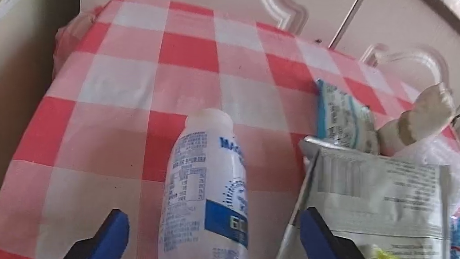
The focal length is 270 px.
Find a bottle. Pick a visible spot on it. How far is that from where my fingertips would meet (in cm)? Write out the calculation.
Where the fingertips would meet: pixel (216, 212), depth ~ 13.1 cm
Bottle: pixel (204, 198), depth ~ 11.5 cm
Ahead = object depth - fingertip depth = 11.5 - 13.1 = -1.6 cm
Right of the fingertips ~ -0.5 cm
Down from the fingertips ~ -1.1 cm
Straight-line distance = sqrt(ahead**2 + right**2 + down**2) = sqrt((-1.6)**2 + (-0.5)**2 + (-1.1)**2) = 2.0 cm
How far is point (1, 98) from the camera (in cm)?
32.8
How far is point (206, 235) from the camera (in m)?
0.11
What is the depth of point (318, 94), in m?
0.27
